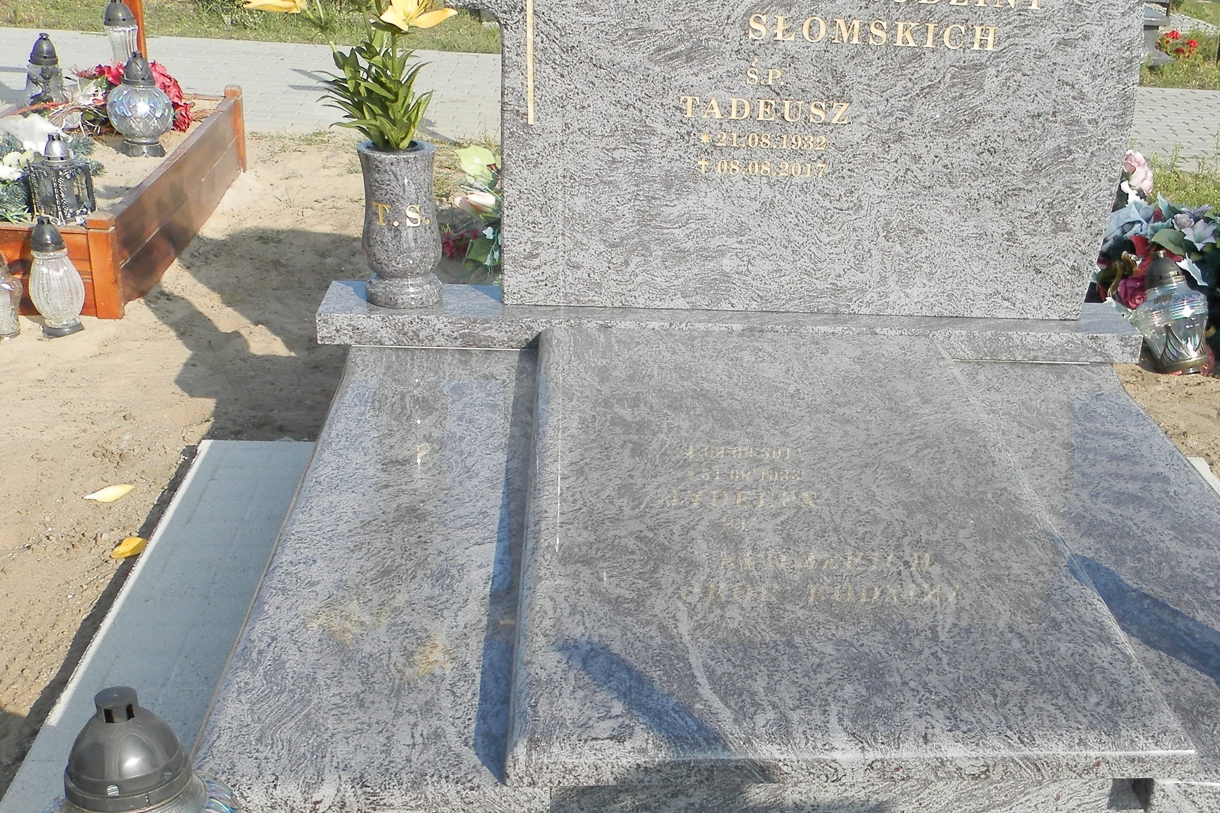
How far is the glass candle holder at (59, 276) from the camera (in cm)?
372.8
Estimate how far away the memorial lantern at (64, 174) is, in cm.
386.5
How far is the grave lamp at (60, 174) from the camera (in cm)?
386.5
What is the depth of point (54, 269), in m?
3.660
